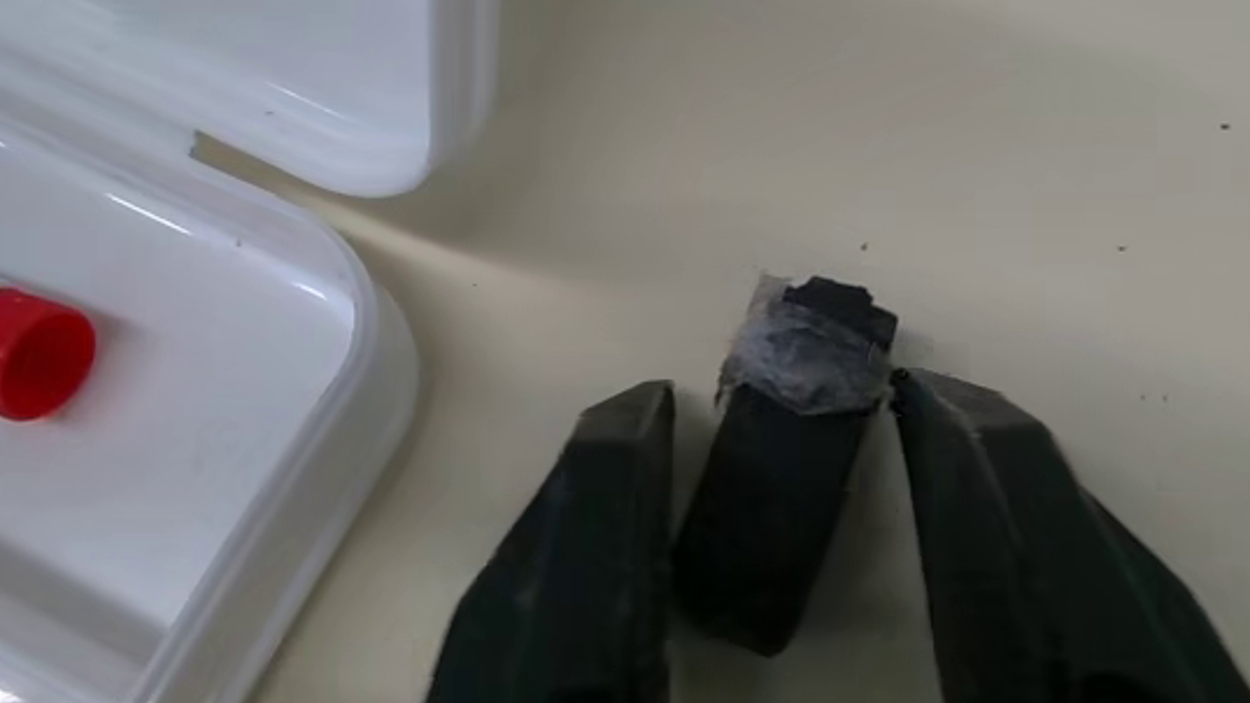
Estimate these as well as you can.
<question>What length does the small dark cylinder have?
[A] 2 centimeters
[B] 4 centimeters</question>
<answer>B</answer>
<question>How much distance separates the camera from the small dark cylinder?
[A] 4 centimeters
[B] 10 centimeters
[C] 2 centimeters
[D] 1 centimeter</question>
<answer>B</answer>
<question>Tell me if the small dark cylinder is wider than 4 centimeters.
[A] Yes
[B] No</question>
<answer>B</answer>
